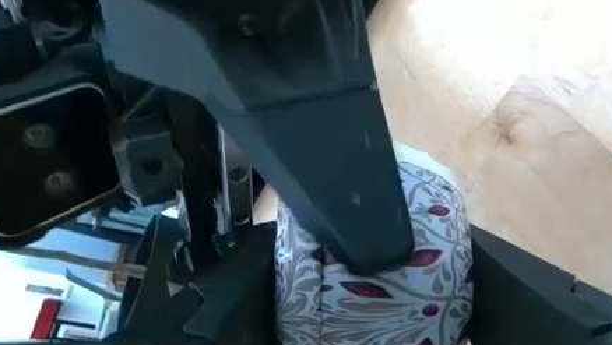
1. Determine the distance from the spot at pixel 308,185 to the spot at pixel 556,143. Use inches. A rough figure will do.
6
2. the spot at pixel 44,81 or the spot at pixel 565,119 nearer to camera
spot at pixel 44,81
3. Does the spot at pixel 35,161 lie farther from the camera than the spot at pixel 95,20? Answer yes or no.
No.
4. In this picture, how far from the camera is the spot at pixel 556,143 in inches? A rough figure will do.
8
5. What's the depth of the spot at pixel 308,185 in this frame in inches? A rough figure will do.
3
